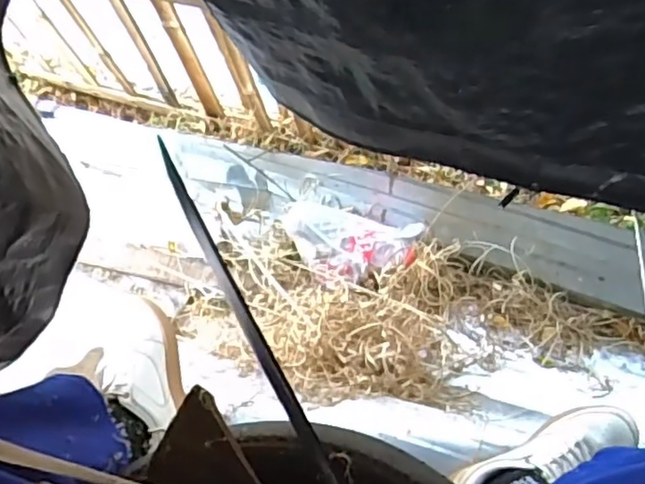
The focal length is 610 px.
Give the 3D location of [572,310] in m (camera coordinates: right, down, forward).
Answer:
(0.427, 0.117, 1.022)

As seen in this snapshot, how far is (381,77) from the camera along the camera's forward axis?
1.722ft

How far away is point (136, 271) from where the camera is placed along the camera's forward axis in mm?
1127

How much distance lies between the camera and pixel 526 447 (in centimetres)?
79.2

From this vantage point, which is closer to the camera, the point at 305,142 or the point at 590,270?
the point at 590,270

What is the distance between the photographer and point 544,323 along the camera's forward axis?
3.290ft

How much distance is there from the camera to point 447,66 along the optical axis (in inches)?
19.44

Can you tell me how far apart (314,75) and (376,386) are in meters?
0.532

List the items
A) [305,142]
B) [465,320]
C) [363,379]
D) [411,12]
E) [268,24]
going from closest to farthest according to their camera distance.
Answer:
[411,12]
[268,24]
[363,379]
[465,320]
[305,142]

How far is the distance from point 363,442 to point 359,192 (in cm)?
54.9

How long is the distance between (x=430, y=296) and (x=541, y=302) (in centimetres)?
18.8

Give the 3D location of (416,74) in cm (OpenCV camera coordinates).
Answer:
(7.9, -14.1, 50.9)

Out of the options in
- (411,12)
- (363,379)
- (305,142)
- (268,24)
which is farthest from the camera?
(305,142)

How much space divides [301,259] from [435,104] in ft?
1.952

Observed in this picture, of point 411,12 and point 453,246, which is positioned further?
point 453,246

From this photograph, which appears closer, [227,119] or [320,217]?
[320,217]

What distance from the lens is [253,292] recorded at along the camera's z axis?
1.057 meters

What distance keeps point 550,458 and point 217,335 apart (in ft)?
1.869

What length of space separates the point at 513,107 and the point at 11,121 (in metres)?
0.525

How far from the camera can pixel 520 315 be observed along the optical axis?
1.015 metres

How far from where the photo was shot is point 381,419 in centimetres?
87.9

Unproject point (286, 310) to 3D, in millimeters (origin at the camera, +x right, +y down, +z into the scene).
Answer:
(-59, 114, 1021)

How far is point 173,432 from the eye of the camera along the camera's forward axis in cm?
58.9
